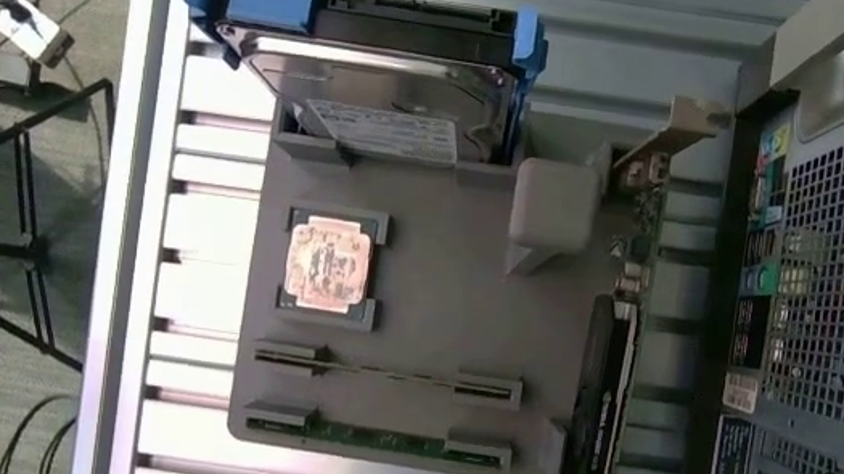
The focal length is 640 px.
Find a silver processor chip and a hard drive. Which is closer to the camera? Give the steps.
Silver processor chip: pixel (330, 251), depth ~ 33.8 cm
Hard drive: pixel (426, 82), depth ~ 21.8 cm
Compare the depths: 21.8 < 33.8
Answer: hard drive
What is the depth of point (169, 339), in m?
0.36
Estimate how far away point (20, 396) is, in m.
1.20
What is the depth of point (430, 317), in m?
0.35
